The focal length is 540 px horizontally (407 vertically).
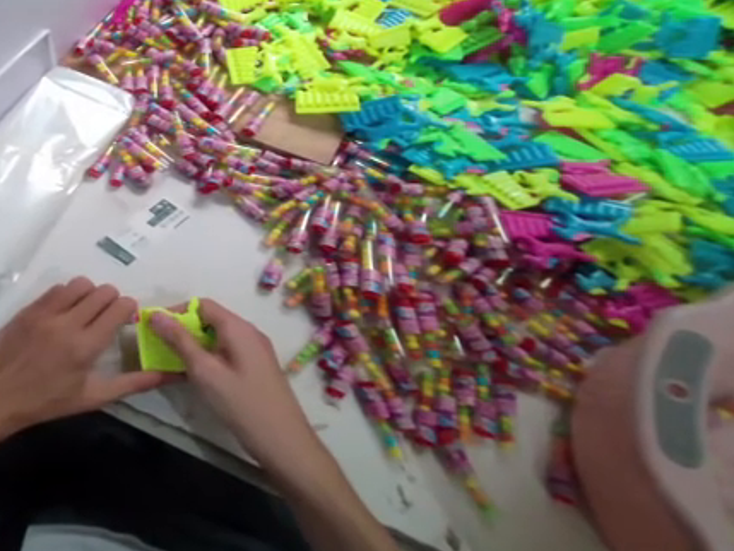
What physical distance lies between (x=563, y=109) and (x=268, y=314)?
1.338 ft

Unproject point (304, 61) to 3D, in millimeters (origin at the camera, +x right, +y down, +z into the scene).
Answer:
(-35, -266, 527)

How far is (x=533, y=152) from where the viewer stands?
0.605m

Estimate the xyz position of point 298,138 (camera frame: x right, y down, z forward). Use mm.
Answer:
(-45, -157, 518)

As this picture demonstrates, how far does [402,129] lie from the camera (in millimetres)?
542

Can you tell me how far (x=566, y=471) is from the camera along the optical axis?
1.725 feet

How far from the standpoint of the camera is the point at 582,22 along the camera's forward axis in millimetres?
669

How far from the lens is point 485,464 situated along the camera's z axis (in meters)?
0.513

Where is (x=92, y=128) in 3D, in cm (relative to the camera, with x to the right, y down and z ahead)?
(-21.0, -15.2, 41.7)

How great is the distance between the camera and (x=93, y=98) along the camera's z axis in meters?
0.421

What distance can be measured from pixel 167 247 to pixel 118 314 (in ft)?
0.335

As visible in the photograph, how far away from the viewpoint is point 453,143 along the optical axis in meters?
0.571

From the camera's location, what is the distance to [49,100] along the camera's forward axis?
1.300 ft

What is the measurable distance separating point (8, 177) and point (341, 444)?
34.5 centimetres

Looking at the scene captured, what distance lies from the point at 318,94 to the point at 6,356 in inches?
15.72

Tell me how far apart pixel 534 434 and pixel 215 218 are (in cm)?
28.7

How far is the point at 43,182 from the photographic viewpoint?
38.5 cm
